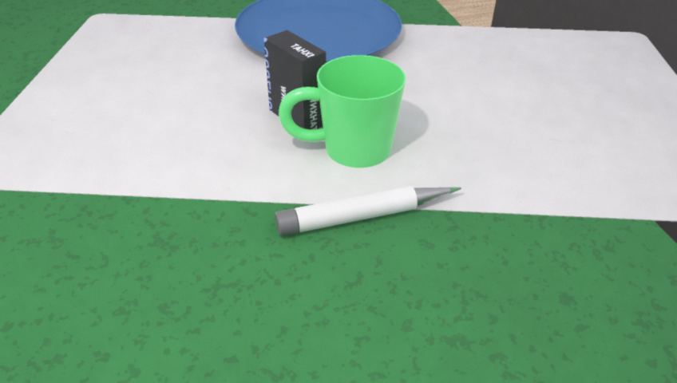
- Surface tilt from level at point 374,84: 84 degrees
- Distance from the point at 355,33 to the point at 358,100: 0.26 m
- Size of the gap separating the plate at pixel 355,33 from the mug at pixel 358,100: 0.10 m
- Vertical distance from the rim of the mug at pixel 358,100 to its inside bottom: 0.07 m
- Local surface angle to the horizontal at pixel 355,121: 84 degrees
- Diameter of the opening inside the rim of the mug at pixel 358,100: 0.07 m
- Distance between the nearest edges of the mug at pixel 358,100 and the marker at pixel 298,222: 0.05 m
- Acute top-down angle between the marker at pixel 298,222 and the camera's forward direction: 73 degrees
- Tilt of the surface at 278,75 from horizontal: 90 degrees
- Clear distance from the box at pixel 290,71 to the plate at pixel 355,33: 0.06 m
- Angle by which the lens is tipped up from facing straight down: 49 degrees
